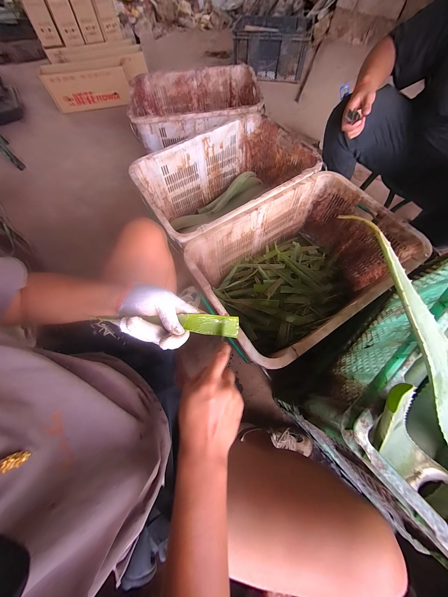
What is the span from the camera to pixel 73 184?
4.427ft

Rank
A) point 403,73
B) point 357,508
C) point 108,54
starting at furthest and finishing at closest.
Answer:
point 108,54 → point 403,73 → point 357,508

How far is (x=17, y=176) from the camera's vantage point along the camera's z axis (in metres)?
1.420

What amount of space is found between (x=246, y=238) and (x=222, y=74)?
1146 mm

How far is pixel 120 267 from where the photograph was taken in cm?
46.4

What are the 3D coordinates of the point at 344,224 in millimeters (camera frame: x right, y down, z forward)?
(510, -313, 829)

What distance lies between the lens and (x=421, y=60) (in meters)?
0.627

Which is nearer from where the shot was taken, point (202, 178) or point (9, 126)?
point (202, 178)

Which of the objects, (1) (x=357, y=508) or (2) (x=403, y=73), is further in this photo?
(2) (x=403, y=73)

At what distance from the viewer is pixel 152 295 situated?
0.937 ft

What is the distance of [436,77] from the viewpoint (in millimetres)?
625

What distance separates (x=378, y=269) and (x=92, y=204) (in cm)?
164.4

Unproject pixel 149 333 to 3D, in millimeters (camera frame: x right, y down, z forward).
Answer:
(-107, 51, 283)

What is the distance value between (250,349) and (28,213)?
1.797 metres

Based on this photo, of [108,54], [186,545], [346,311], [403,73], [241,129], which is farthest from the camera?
[108,54]

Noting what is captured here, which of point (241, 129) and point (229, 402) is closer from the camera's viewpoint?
point (229, 402)

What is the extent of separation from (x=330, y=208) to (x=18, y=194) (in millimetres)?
2046

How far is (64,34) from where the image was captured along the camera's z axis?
1.580 metres

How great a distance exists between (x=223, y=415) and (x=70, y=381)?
0.213 meters

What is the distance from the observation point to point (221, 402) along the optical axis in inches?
9.81

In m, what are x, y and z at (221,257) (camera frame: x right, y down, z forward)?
(-0.011, -0.167, 0.800)

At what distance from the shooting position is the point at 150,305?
0.284 meters

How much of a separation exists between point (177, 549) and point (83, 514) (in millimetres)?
101
